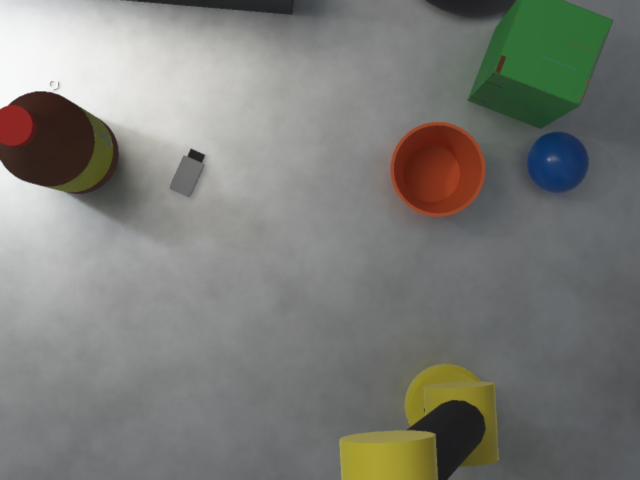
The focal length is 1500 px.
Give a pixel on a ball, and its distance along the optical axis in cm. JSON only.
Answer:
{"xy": [557, 162], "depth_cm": 134.5}

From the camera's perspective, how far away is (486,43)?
140.3cm

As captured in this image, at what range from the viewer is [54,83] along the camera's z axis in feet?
4.601

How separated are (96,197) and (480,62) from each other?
0.380 meters

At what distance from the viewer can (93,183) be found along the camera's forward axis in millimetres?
1348

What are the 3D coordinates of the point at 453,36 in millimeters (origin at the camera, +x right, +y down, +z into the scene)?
(125, -190, 1403)

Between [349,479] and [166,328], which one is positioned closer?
[349,479]

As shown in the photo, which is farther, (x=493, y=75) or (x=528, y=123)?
(x=528, y=123)

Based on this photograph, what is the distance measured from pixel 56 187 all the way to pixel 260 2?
9.91 inches

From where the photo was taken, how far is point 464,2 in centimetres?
139.0

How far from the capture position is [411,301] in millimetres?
1400

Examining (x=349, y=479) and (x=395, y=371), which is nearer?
(x=349, y=479)

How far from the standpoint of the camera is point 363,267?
1400 millimetres

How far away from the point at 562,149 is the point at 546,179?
0.100 feet

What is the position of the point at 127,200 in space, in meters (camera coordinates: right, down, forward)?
(-0.180, -0.037, 1.401)

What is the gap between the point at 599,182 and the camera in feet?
4.597

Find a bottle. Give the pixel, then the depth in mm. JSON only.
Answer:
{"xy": [56, 143], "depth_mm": 1176}

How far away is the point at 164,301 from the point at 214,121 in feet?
0.572

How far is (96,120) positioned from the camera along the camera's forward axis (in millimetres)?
1311
